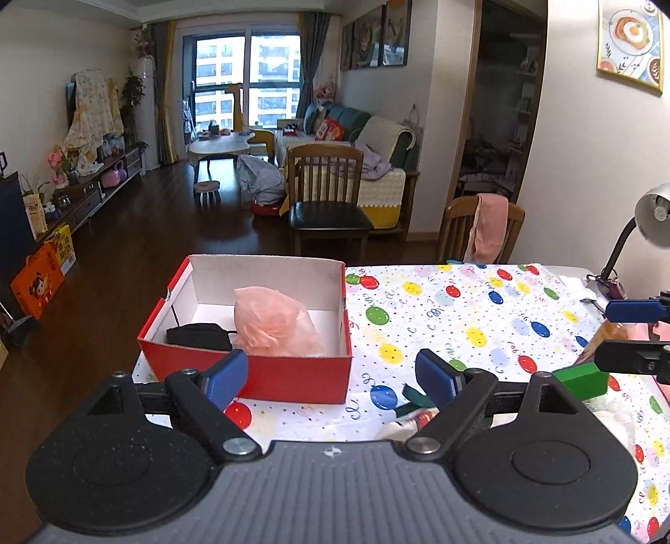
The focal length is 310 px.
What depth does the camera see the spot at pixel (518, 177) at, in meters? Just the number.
2.583
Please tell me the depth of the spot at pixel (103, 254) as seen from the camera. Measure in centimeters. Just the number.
192.9
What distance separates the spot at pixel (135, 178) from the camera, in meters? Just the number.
3.352
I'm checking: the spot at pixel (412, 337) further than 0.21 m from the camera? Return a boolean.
true
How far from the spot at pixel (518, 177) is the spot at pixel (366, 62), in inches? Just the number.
75.4
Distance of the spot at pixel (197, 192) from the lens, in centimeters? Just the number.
270.5
